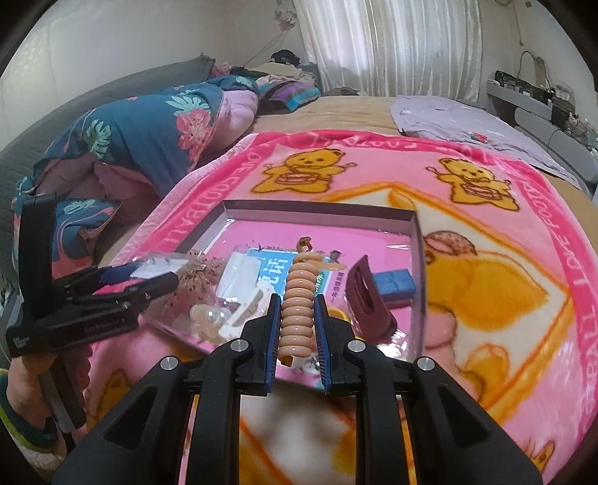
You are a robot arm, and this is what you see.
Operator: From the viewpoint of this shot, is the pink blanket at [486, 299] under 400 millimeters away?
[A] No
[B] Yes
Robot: B
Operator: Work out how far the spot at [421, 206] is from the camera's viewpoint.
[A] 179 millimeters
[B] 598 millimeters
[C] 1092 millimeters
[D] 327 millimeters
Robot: D
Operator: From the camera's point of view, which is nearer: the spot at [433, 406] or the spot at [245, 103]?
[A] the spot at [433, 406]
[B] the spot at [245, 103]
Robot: A
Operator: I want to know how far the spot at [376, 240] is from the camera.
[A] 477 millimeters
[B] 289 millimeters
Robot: B
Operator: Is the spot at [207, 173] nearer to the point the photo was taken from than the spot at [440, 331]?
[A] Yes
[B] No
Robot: B
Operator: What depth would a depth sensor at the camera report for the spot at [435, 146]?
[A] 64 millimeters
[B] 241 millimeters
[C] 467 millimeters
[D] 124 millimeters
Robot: C
